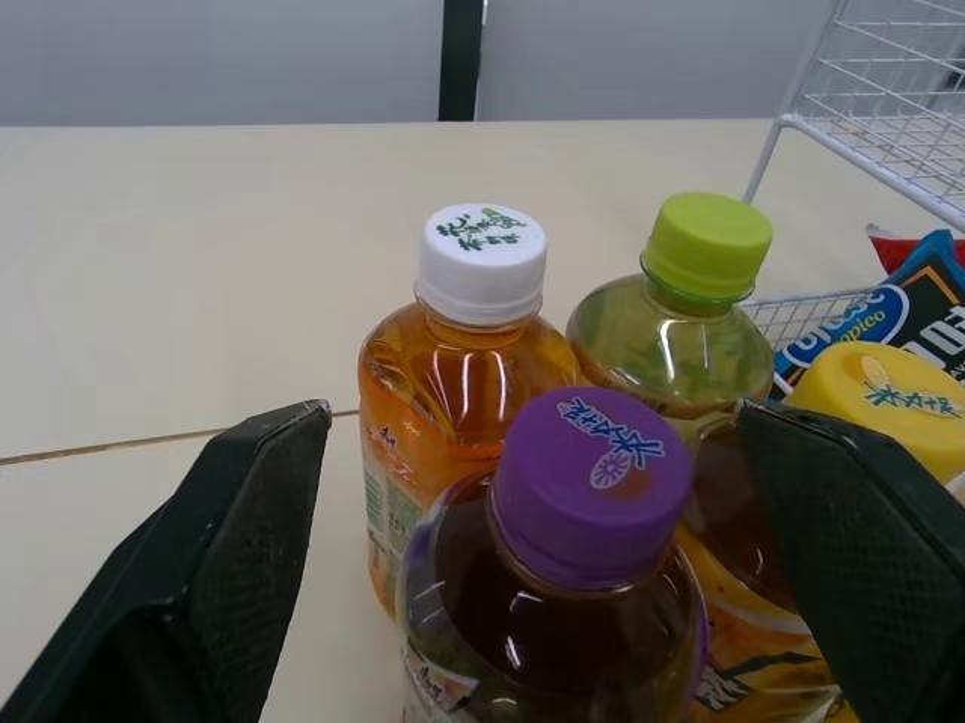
Identify whichever of the dark bottle at <551, 606> and the white cap at <484, 249> lies farther from the camera. Answer in a sentence.
The more distant is the white cap.
Jaw opening for the white cap at <484, 249>? Answer in a sentence.
I'd put it at 2.8 cm.
Which is the far one, the yellow cap at <879, 387> or the orange bottle at <450, 368>? Tell me briefly.
the orange bottle
